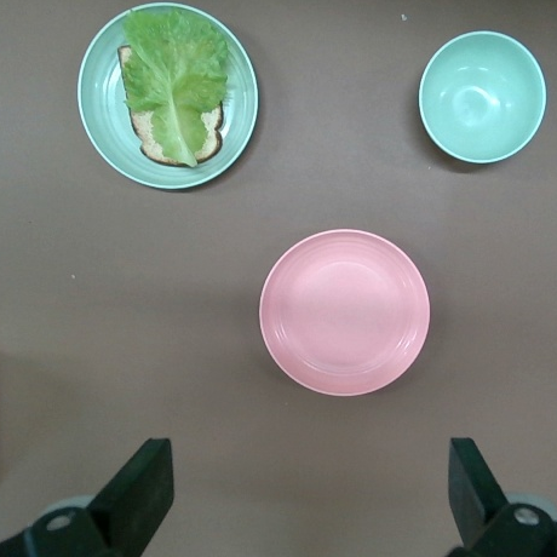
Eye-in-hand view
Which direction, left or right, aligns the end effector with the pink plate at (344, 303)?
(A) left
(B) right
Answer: (B)
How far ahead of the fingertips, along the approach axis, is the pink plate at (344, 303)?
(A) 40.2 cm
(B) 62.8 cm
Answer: (A)
